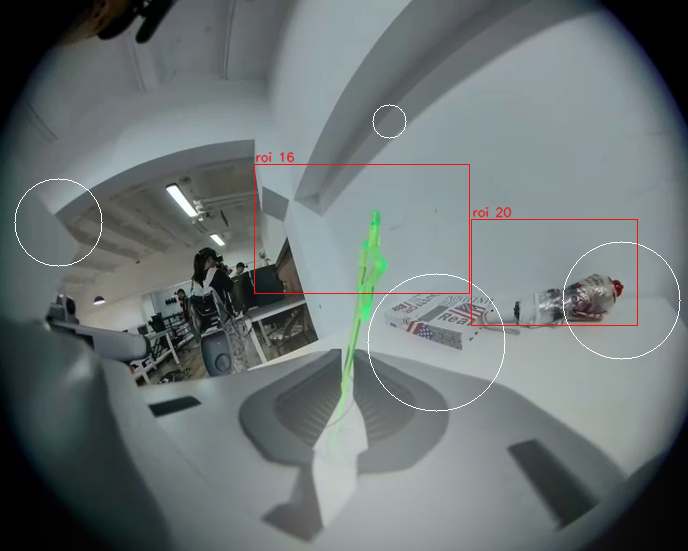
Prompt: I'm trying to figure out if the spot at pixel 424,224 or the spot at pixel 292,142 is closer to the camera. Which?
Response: The nearer one is the spot at pixel 424,224.

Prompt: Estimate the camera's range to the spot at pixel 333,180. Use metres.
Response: Maybe 0.819 m.

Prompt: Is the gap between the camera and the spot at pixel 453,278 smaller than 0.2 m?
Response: No.

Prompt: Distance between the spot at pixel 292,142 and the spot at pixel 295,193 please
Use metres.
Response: Estimated: 0.306 m.

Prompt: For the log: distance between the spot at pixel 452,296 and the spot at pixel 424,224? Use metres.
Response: That's roughly 0.233 m.

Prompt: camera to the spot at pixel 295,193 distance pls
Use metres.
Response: Approximately 0.942 m.

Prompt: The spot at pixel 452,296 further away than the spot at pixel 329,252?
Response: No.

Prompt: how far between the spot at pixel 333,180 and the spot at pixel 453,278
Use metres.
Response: The distance is about 0.755 m.

